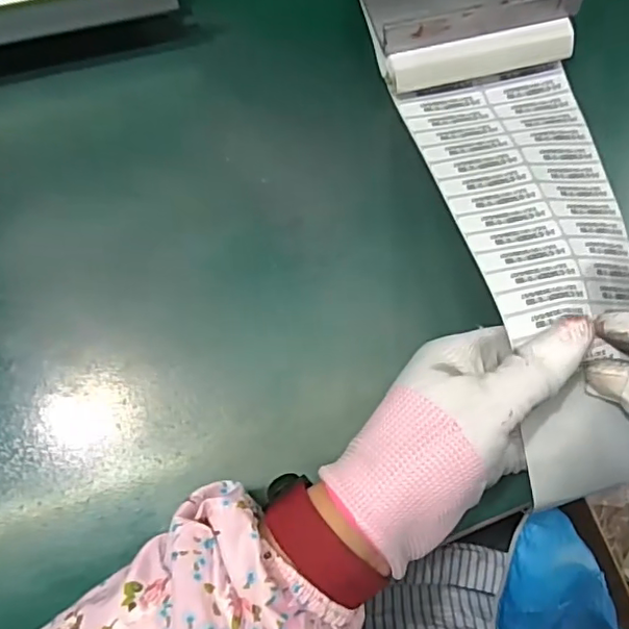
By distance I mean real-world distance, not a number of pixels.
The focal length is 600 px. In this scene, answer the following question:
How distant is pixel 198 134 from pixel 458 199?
14.1 cm

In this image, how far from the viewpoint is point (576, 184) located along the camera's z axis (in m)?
0.318

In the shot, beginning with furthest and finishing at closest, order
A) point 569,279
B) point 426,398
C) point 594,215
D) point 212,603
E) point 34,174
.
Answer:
1. point 34,174
2. point 594,215
3. point 569,279
4. point 426,398
5. point 212,603

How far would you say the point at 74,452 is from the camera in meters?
0.304

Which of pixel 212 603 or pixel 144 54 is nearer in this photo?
pixel 212 603

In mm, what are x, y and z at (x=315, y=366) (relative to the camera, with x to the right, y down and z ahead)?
(2, 29, 315)

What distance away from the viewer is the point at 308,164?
341mm

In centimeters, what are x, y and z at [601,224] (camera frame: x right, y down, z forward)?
(15.2, -4.6, 30.7)

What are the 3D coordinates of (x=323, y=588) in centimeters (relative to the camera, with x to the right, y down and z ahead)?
(0.4, 10.6, 21.8)

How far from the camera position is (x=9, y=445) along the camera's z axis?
30.5cm

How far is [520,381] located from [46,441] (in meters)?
0.226

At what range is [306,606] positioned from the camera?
215 millimetres

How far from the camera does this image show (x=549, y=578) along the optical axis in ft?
1.358

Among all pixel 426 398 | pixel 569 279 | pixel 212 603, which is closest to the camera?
pixel 212 603

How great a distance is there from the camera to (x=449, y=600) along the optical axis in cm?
40.2

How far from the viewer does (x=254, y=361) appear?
0.317m

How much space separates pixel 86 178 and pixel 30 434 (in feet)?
0.430

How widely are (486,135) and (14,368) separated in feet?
0.874

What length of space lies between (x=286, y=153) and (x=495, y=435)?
0.193 meters

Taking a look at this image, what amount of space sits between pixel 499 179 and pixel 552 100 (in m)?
0.076

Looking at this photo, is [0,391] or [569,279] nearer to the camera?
[569,279]

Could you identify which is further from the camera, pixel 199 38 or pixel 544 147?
pixel 199 38

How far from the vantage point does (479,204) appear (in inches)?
11.89
